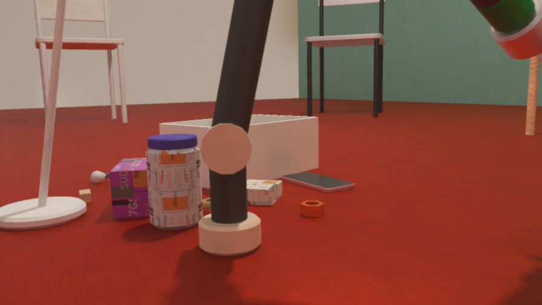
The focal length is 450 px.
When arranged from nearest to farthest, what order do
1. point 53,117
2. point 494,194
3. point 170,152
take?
point 170,152 < point 53,117 < point 494,194

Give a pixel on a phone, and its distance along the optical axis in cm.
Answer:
(318,181), 87.1 cm

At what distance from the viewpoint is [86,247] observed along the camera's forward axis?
564 millimetres

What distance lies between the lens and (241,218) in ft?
1.765

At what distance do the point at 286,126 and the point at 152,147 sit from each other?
0.401 m

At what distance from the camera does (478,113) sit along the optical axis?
8.683 feet

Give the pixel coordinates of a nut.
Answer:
(312, 209)

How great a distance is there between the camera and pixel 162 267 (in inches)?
19.51

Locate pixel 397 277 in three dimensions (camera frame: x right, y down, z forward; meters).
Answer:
(0.130, 0.128, 0.458)

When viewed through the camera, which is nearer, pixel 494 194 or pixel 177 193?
pixel 177 193

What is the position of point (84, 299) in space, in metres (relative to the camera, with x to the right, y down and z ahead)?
(-0.177, 0.140, 0.426)

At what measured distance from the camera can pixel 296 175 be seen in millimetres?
933

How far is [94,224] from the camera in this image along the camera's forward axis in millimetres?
659

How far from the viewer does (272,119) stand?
1.130 metres

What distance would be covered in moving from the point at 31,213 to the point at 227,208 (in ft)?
1.064

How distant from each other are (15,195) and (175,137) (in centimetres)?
42.9

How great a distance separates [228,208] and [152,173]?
14.7 cm

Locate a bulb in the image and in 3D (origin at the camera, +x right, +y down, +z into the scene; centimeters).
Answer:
[99, 177], at (-35.7, 5.1, 93.0)

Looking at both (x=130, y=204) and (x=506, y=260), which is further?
(x=130, y=204)

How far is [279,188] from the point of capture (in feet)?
2.570

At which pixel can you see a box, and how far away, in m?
(129, 189), 0.681 m
